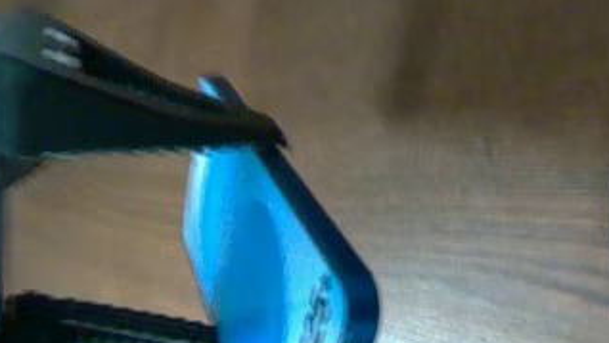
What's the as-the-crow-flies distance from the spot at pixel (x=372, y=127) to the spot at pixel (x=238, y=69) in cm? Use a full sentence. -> The straight-line distance between the spot at pixel (x=372, y=127) and the spot at pixel (x=238, y=69) is 10.8 centimetres.
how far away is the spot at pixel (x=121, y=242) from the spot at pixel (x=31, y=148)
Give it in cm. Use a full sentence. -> Going straight from the spot at pixel (x=31, y=148) to the spot at pixel (x=121, y=242) covers 37.8 centimetres.
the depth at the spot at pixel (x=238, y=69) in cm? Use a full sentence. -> The spot at pixel (x=238, y=69) sits 35.3 centimetres from the camera.
